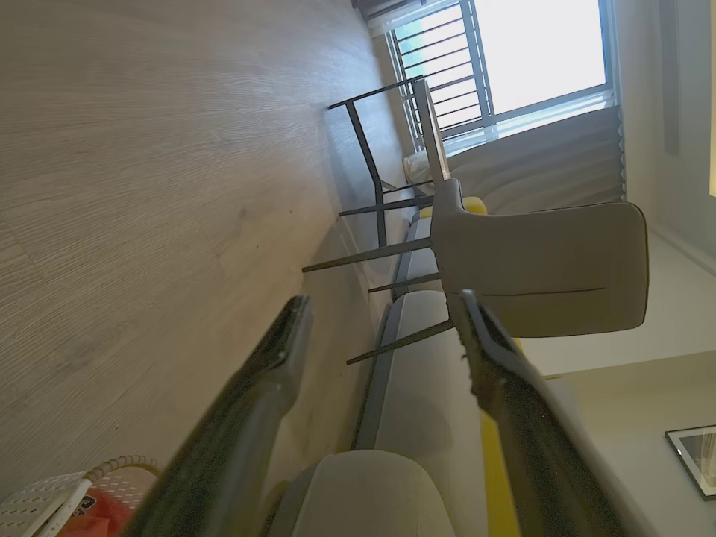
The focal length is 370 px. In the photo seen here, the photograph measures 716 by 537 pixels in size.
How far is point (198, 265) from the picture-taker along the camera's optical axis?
759 mm

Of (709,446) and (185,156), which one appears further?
(709,446)

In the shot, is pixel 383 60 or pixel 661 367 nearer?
pixel 661 367

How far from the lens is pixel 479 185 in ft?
11.149

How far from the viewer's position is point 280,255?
3.437 ft

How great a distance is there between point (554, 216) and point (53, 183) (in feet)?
3.274

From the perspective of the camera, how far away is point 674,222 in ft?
10.367

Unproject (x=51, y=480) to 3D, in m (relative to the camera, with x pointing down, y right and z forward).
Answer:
(0.224, -0.322, 0.403)

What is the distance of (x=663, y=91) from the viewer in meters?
2.795

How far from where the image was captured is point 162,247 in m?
0.687

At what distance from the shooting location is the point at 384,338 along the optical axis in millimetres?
1637

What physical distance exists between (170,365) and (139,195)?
0.985 ft

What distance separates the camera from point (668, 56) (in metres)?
2.626

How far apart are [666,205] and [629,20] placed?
5.651 ft

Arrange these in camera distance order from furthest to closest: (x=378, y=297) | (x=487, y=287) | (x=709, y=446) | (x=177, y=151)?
(x=709, y=446) → (x=378, y=297) → (x=487, y=287) → (x=177, y=151)

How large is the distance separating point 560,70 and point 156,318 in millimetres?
3966

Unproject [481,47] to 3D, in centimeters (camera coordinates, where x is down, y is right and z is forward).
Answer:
(-210.3, 116.3, 325.7)

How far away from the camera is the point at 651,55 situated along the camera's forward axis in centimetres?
272.3

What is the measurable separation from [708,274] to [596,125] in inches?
62.95

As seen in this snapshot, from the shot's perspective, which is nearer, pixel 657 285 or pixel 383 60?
pixel 657 285

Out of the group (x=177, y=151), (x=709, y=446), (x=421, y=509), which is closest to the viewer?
(x=421, y=509)

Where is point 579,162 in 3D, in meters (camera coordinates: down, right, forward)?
(-1.006, 2.102, 3.219)

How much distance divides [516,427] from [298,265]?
1.088m
